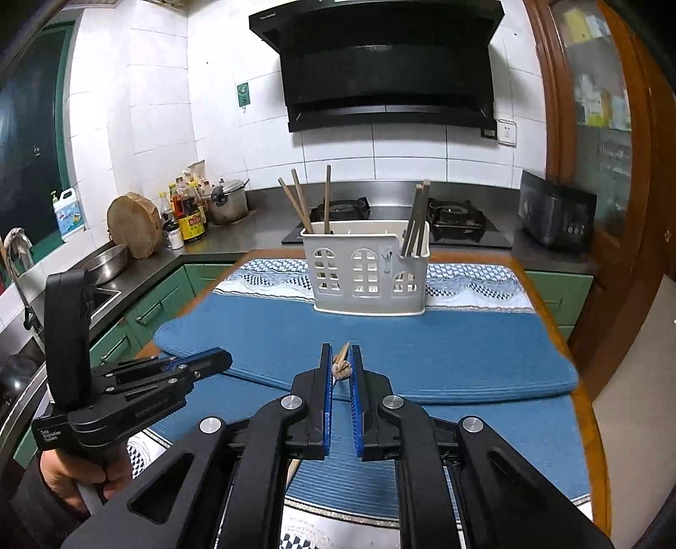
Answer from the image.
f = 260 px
I want to know how far the white chopstick holder at (363, 270) is from the camera.
1) 39.1 centimeters
2) 11.5 centimeters
3) 21.3 centimeters
4) 72.0 centimeters
1) 39.1 centimeters
I'd like to know which is nearer the camera: the spot at pixel (355, 278) or the spot at pixel (389, 127).
1) the spot at pixel (389, 127)
2) the spot at pixel (355, 278)
2) the spot at pixel (355, 278)
Distance from the spot at pixel (456, 174) to the spot at pixel (355, 278)?
1) 92.0 centimeters
2) 410.8 centimeters
3) 194.4 centimeters
1) 92.0 centimeters
How much is the distance from the spot at pixel (389, 127) to the white chopstick holder at (363, 270)?
1) 41.5 centimeters
2) 89.7 centimeters
2) 89.7 centimeters
What is the distance between the camera and the spot at pixel (264, 428)?
1) 6.6 centimeters
2) 10.6 centimeters
1) 6.6 centimeters
Depth reading at the spot at pixel (456, 174)?
1) 174.0 centimeters
2) 99.4 centimeters
3) 56.8 centimeters
4) 304.4 centimeters
2) 99.4 centimeters
